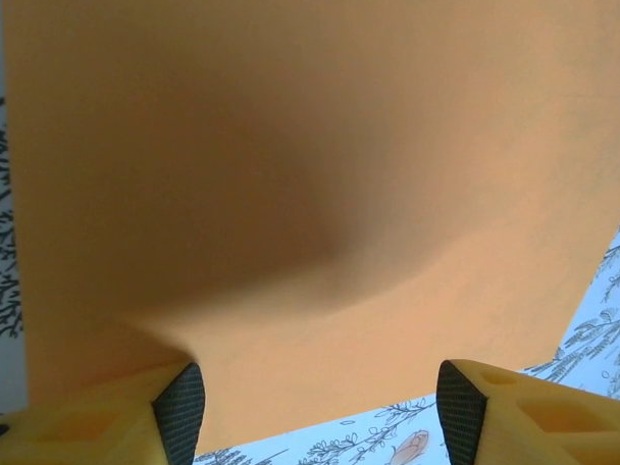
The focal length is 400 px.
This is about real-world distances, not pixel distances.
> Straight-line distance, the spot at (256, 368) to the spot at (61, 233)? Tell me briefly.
Just about 5.6 cm.
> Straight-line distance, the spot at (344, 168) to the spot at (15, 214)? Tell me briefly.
Just about 6.2 cm.
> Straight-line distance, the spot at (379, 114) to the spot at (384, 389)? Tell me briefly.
Just about 9.0 cm.
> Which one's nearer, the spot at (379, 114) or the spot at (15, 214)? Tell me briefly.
Going with the spot at (15, 214).
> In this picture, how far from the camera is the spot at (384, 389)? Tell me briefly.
Around 13.1 cm.
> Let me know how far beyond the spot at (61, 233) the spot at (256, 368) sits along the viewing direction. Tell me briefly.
3.3 cm.
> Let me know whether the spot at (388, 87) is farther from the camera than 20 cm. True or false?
false
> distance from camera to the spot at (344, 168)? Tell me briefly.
9.0 cm from the camera.
